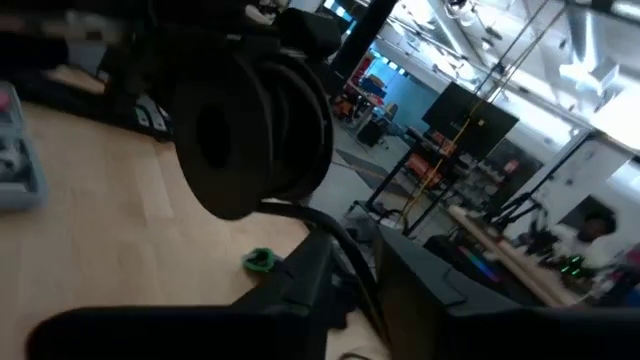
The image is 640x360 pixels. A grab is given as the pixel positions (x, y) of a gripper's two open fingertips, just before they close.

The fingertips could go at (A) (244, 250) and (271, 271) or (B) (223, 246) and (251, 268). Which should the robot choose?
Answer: A

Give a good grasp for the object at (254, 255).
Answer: [[251, 241], [262, 283]]

